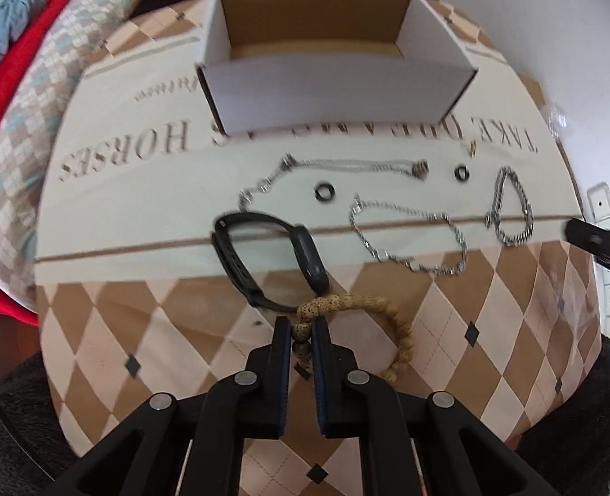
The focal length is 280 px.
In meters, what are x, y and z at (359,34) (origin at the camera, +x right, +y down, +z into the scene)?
(0.057, -0.215, 0.213)

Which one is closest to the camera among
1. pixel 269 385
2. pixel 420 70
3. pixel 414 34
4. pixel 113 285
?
pixel 269 385

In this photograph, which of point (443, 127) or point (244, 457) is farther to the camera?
point (443, 127)

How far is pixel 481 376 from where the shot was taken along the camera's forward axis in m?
0.159

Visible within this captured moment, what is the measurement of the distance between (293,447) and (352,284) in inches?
4.54

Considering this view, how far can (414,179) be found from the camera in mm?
188

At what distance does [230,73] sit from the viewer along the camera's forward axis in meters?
0.131

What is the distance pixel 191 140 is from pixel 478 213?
0.230m

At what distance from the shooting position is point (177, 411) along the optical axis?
0.213 feet

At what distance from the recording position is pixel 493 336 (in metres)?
0.166

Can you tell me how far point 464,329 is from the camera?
0.167m

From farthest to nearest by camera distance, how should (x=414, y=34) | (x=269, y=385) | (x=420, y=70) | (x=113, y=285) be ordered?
1. (x=414, y=34)
2. (x=113, y=285)
3. (x=420, y=70)
4. (x=269, y=385)

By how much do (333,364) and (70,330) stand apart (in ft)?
0.680

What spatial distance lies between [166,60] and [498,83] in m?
0.375

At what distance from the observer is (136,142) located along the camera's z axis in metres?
0.187

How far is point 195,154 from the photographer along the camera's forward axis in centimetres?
18.6

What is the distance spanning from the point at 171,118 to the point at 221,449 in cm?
23.1

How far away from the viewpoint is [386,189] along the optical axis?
18.5 cm

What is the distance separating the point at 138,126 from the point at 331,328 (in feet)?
0.737

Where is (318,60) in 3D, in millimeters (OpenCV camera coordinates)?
(8, -106, 129)

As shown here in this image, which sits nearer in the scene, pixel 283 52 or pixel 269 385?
pixel 269 385

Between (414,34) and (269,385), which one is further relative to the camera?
(414,34)

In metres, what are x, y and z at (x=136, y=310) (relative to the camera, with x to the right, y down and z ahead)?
(-0.115, 0.042, 0.160)
